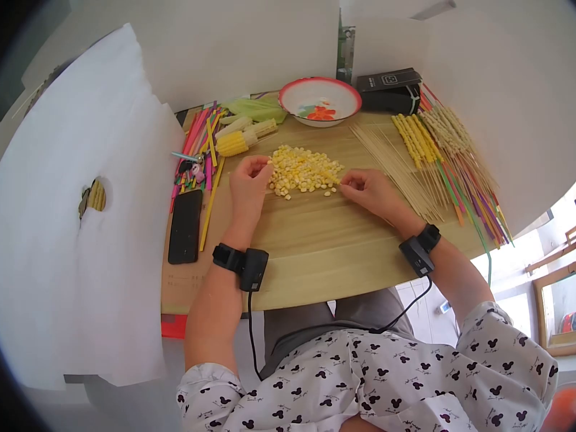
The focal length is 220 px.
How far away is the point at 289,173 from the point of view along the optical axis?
0.46m

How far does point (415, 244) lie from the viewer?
0.31m

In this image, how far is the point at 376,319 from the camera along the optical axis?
1.440ft

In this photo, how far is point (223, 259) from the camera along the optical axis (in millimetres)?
338

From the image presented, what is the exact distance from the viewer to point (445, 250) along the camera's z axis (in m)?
0.29

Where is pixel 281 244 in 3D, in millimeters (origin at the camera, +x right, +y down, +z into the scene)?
(-13, 53, 415)

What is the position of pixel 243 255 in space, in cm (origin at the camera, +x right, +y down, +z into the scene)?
(-7.0, 6.2, 33.8)

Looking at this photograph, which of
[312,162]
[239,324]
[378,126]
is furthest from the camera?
[378,126]

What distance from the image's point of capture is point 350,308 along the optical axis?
20.10 inches

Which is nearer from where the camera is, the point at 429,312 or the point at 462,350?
the point at 462,350

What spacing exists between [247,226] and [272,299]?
0.425ft

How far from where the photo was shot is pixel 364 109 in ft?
4.54

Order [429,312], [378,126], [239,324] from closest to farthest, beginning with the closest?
[239,324] < [378,126] < [429,312]

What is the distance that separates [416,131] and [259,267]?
0.49m

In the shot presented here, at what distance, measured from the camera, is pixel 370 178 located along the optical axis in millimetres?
365

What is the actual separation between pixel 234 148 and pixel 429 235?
0.44 m

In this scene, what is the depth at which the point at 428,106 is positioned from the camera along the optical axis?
1.726ft

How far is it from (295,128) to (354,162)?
17.9 cm

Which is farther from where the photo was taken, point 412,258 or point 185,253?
point 185,253

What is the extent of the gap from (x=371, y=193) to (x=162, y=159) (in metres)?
0.46

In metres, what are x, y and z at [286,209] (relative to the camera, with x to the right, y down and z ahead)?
(-0.004, -0.012, 0.443)

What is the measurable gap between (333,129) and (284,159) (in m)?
0.16

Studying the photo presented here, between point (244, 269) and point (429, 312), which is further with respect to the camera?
point (429, 312)
